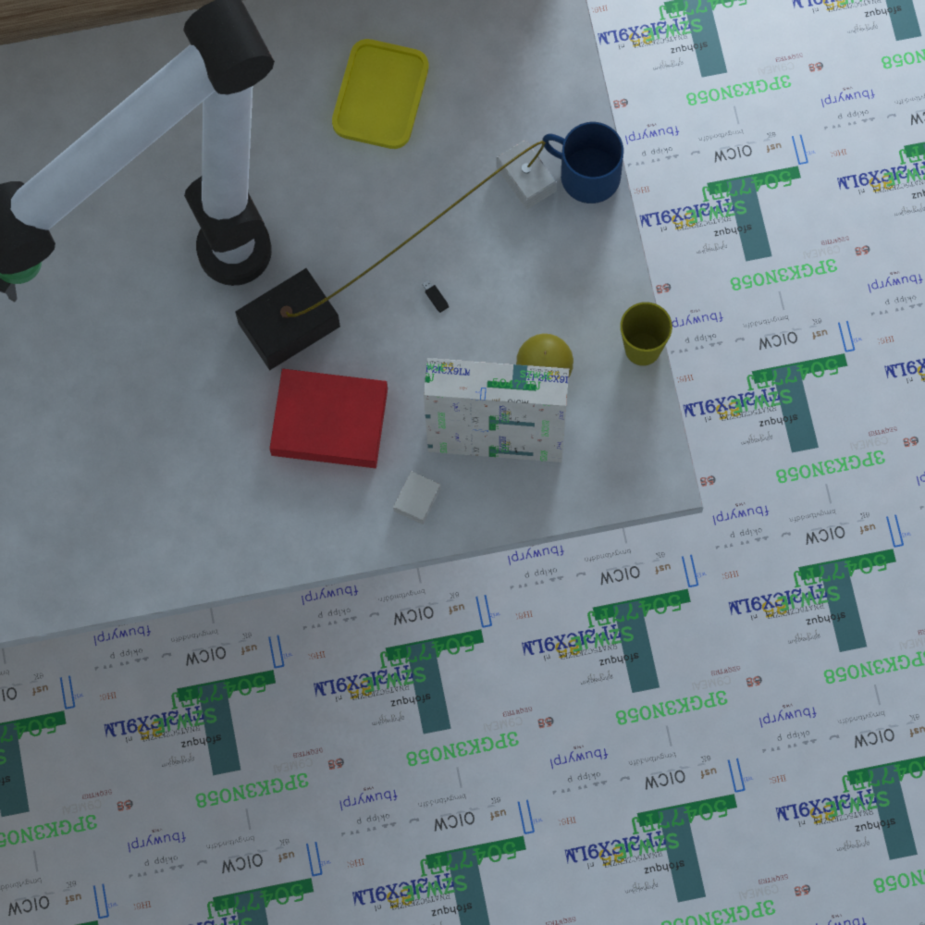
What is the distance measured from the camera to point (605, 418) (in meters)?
4.179

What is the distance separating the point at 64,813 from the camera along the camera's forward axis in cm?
491.8

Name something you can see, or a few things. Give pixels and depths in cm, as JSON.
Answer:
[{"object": "mug", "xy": [589, 161], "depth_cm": 428.9}, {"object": "plug", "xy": [435, 296], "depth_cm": 422.7}]

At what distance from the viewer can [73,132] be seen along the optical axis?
4.316 m

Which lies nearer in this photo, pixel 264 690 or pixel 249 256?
pixel 249 256

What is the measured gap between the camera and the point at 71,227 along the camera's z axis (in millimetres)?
4273

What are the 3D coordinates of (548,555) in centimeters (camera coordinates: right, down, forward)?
(15.4, 16.5, 503.8)

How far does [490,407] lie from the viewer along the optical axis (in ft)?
12.894

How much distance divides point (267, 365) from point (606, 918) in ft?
4.134

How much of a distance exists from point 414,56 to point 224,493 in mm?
747

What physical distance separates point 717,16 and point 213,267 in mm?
1505

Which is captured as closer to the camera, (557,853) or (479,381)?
(479,381)

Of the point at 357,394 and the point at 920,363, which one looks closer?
the point at 357,394

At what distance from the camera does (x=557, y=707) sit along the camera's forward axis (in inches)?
195.30

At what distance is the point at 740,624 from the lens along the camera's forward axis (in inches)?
196.78

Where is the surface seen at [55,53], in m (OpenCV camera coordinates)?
(-0.627, -0.629, 4.354)

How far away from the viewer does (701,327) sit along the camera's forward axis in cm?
515.4

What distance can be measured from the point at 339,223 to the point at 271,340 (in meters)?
0.235
